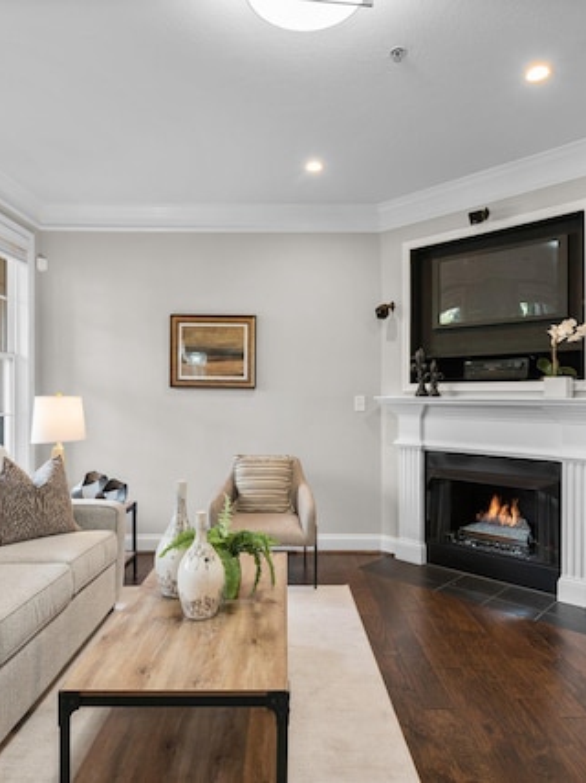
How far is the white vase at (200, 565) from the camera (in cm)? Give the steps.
Edges: (200, 510), (200, 621)
Real size ≈ 39.7 cm
Size in pixels = 621 - 510 = 111 px
Focal length ≈ 540 px
Distance from the camera = focal length * real size / size in pixels = 540 * 39.7 / 111 = 193.1 cm
